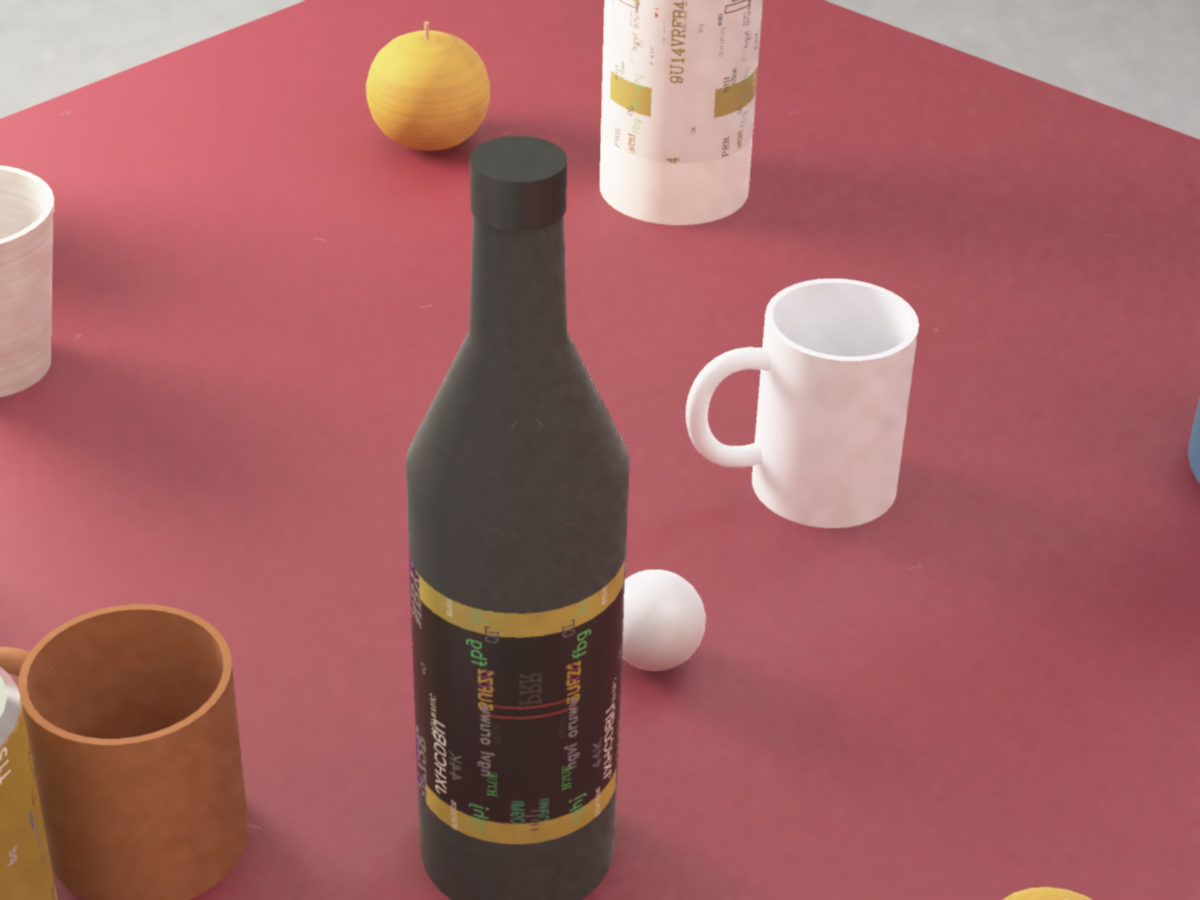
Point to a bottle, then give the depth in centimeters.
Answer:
[517, 566], 70.0 centimeters

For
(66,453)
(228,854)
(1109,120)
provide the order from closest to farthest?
(228,854) → (66,453) → (1109,120)

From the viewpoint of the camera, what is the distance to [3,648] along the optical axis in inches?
31.70

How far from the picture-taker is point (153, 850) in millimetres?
782

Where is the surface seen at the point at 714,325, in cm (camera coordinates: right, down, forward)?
(6.1, -6.7, 113.9)

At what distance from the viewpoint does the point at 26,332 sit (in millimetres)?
1054

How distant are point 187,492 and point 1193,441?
1.596ft

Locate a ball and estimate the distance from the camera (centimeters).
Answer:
(660,620), 88.7 centimeters

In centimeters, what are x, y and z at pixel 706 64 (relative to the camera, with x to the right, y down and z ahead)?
(5.8, -21.2, 116.8)

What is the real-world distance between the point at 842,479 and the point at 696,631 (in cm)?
12.8

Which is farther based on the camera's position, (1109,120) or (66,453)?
(1109,120)

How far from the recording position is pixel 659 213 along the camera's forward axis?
4.010ft

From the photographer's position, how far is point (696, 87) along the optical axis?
117.5 centimetres

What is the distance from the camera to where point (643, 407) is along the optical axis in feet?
3.528

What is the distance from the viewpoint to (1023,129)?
1333mm

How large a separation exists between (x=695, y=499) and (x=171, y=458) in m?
0.254

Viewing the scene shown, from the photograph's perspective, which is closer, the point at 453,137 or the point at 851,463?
the point at 851,463

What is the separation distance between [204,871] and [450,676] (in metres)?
0.141

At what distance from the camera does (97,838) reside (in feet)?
2.552
